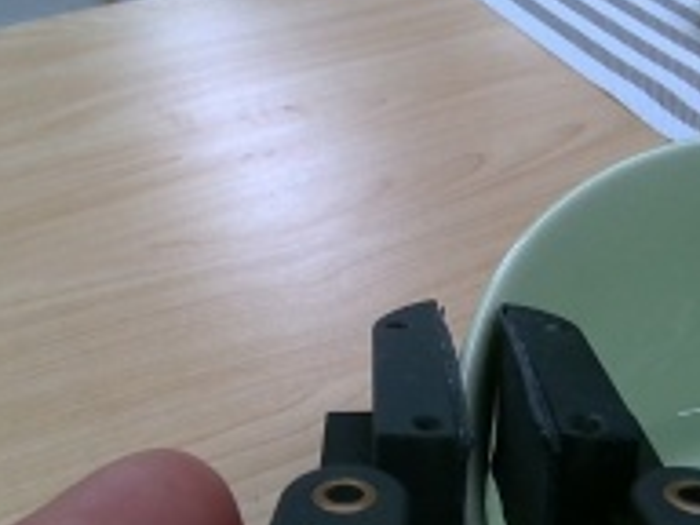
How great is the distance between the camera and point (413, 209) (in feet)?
1.024

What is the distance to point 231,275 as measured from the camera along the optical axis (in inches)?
11.49

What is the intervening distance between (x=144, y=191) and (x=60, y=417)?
12.0 cm

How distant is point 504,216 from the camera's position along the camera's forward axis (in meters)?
0.305

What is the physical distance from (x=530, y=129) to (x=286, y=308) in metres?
0.146

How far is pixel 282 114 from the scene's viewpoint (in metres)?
0.378

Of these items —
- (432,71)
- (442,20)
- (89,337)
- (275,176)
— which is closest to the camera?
(89,337)

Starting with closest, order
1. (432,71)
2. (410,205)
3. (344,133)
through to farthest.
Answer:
(410,205)
(344,133)
(432,71)

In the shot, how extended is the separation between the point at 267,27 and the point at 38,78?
0.123m

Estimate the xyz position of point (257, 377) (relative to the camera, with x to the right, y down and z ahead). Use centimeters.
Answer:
(-2.9, 3.7, 25.2)

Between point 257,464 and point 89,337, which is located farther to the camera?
point 89,337

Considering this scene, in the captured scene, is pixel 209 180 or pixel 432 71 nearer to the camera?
pixel 209 180

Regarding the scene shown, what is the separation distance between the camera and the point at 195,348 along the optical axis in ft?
0.866

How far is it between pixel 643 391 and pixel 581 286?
4.2 centimetres

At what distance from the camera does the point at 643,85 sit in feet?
1.215

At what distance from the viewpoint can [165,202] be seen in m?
0.330

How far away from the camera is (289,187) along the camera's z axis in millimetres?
331

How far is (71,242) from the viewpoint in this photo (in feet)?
1.034

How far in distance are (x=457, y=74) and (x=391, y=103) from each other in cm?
4.1

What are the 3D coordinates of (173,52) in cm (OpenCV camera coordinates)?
(-9.3, -11.0, 43.5)

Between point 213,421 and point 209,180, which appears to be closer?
point 213,421

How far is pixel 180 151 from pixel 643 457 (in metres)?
0.315

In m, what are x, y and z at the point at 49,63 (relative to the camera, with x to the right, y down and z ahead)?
(-0.158, -0.104, 0.439)
